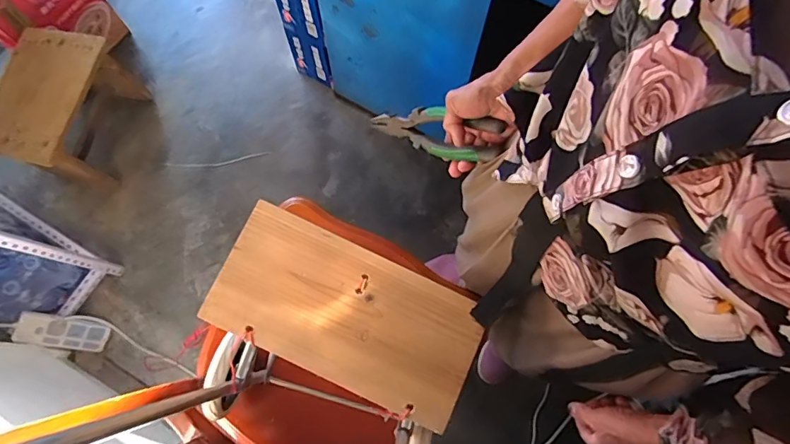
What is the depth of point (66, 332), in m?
1.143
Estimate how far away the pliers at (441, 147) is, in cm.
59.2
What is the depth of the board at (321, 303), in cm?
63.0
